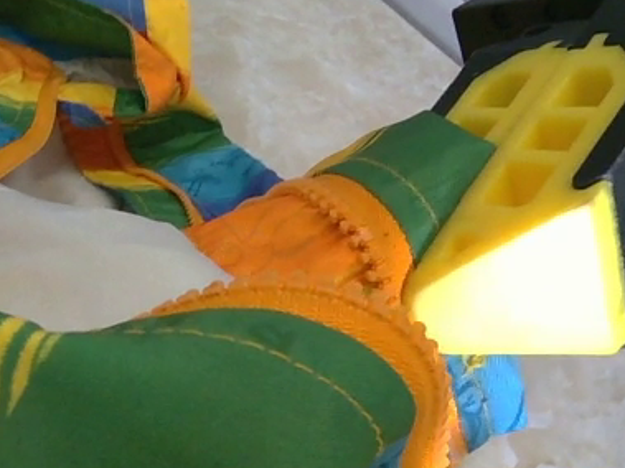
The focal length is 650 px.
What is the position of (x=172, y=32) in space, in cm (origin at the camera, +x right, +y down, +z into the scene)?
(-8.0, -11.5, 37.9)

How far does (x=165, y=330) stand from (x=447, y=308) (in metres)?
0.060

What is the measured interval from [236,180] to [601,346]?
0.264 metres

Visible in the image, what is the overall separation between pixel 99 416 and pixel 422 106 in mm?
585

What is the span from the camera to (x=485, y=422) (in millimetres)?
131

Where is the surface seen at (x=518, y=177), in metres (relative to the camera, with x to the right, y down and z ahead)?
(0.037, -0.010, 0.118)

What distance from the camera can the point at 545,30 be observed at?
0.153 metres

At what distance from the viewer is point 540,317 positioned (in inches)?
4.45

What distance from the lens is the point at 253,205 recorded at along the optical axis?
0.125 metres

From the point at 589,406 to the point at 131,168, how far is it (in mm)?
326

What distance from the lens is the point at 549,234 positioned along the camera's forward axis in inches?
4.15

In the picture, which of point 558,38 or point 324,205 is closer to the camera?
point 324,205

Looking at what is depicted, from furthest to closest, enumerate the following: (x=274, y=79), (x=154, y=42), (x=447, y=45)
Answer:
(x=447, y=45), (x=274, y=79), (x=154, y=42)

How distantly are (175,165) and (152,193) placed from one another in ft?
0.110

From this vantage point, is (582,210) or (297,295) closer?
(297,295)

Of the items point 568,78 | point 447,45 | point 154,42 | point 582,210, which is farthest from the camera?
point 447,45

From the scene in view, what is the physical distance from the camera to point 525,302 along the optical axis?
112 mm

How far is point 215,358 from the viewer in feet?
0.218

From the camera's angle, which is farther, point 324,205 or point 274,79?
point 274,79

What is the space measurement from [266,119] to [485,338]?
0.403m

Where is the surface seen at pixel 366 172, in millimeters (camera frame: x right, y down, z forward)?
(10, -11, 123)

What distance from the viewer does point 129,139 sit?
1.310ft

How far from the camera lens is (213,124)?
0.425 meters
